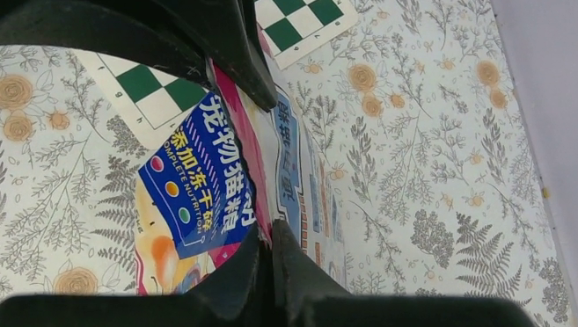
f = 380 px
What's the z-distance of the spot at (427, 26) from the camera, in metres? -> Around 0.562 metres.
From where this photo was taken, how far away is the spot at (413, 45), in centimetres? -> 54.6 centimetres, roughly.
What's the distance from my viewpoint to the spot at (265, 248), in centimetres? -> It's 11.4 centimetres away.
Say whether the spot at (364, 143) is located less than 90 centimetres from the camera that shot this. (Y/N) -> Y
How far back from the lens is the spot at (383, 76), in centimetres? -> Roughly 51.7 centimetres.
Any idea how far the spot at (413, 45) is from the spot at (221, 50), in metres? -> About 0.481 metres apart.
